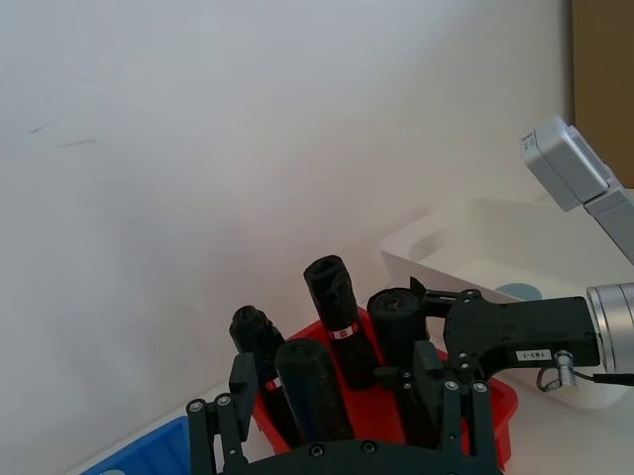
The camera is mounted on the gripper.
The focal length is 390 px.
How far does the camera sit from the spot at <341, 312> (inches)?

15.8 inches.

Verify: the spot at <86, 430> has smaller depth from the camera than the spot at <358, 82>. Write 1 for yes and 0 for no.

1

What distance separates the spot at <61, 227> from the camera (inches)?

16.1 inches.

